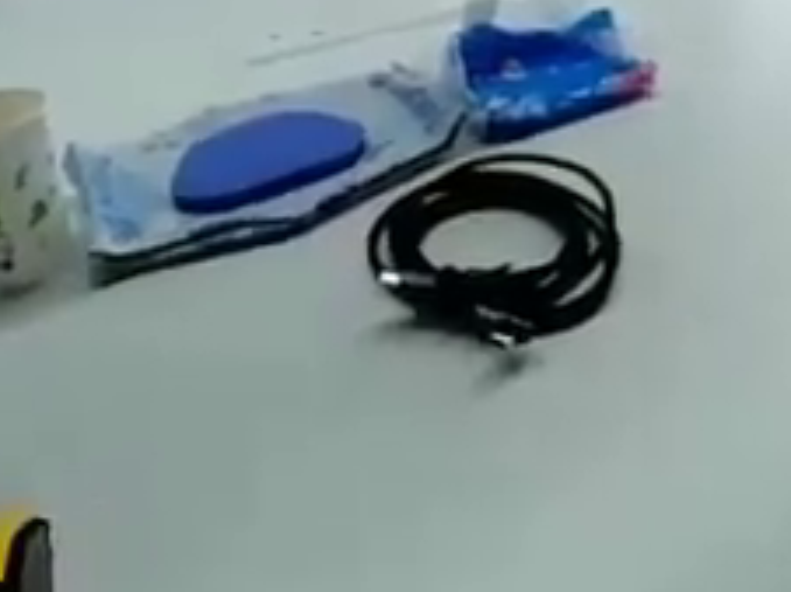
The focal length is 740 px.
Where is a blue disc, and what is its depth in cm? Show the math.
Location: (267, 166)
Edges: (174, 186), (357, 126)
Size in pixels = sqrt((357 - 174)^2 + (186 - 126)^2) = 193 px
Physical size ≈ 10.7 cm
Distance from the camera = focal length * physical size / size in pixels = 740 * 10.7 / 193 = 41.0 cm
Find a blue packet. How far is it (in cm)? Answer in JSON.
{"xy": [551, 64], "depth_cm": 46.6}
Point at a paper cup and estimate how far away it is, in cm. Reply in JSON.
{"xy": [1, 187], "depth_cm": 29.1}
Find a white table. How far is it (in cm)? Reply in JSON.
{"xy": [404, 506], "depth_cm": 22.4}
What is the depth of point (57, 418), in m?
0.255
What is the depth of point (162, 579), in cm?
19.9
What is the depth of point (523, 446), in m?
0.241
